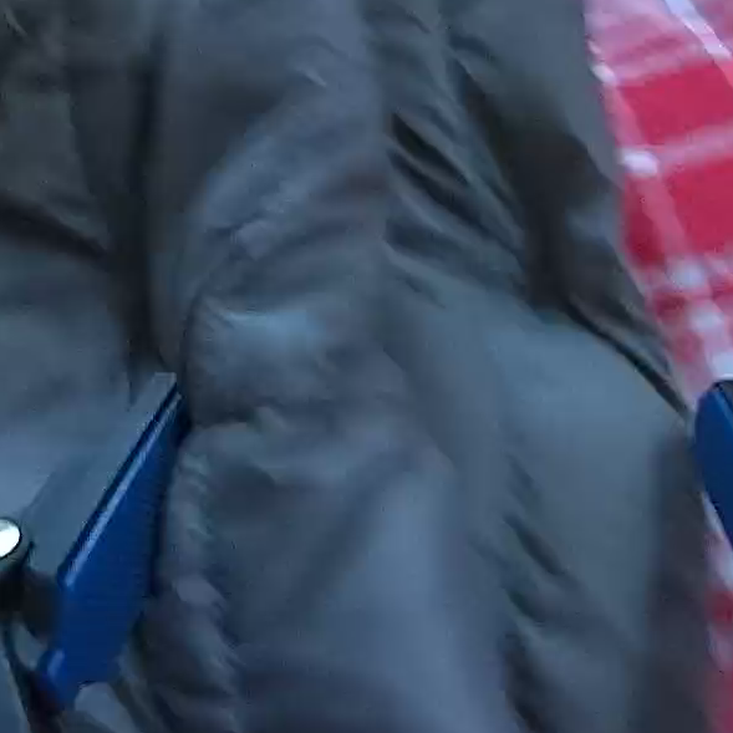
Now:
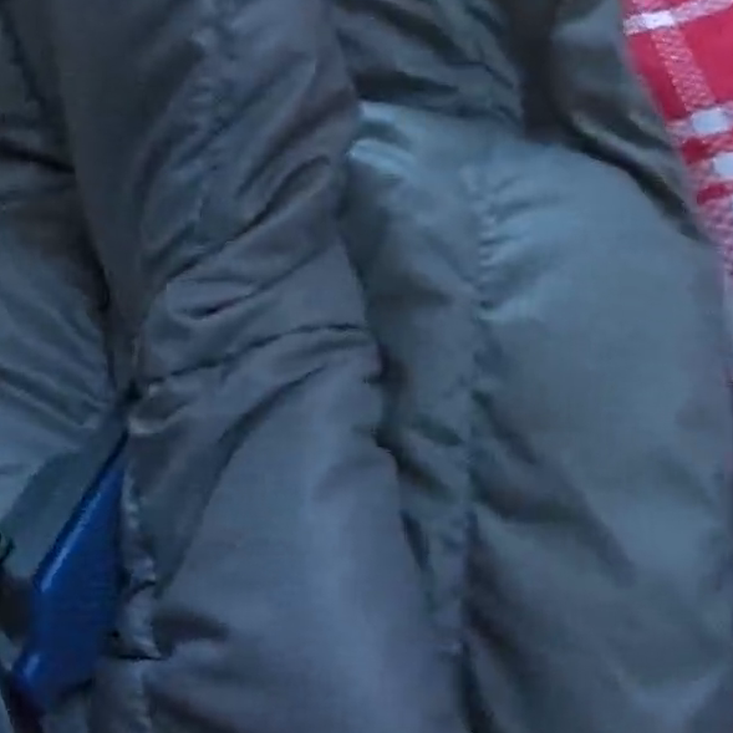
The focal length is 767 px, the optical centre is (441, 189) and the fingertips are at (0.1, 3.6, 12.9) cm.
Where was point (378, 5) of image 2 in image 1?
[404, 164]
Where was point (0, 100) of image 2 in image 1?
[54, 181]
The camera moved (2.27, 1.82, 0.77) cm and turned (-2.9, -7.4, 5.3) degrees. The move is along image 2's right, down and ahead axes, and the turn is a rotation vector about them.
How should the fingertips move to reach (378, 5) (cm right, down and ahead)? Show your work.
Match in image 1: (404, 164)
Lens distortion: small
Corrected for the turn = (404, 164) rotated by (2.9, 7.4, -5.3) degrees = (499, 124)
Shift in x = 499 − 378 = 121 px
Pixels from centre = 499 − 441 = 58 px
Depth = (focal length × move right − pixels from centre × move ahead) ÷ shift = (767 × 2.27 − 58 × 0.77) ÷ 121 = (1741.09 − 44.66) ÷ 121 = 1696.43 ÷ 121 = 14.0 cm
Right of the camera = (x − centre x) × depth ÷ focal length = (378 − 441) × 14.0 ÷ 767 = -1.1 cm
Down from the camera = (y − centre y) × depth ÷ focal length = (5 − 189) × 14.0 ÷ 767 = -3.4 cm
From the fingertips = (right, down, depth) − fingertips = (-1.1, -3.4, 14.0) − (0.1, 3.6, 12.9) = (-1.2, -7.0, 1.1) cm
If I closed now, would that point be between the fingertips? no
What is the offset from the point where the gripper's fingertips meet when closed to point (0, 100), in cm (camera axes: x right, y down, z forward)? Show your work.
Match in image 1: (54, 181)
Lens distortion: too large to triangulate
Depth by eye ≈ 14.0 cm
Right of the camera ≈ -9.2 cm
Down from the camera ≈ -1.9 cm
From the fingertips = (right, down, depth) − fingertips = (-9.2, -1.9, 14.0) − (0.1, 3.6, 12.9) = (-9.3, -5.5, 1.1) cm
If I closed now, would that point be between the fingertips? no
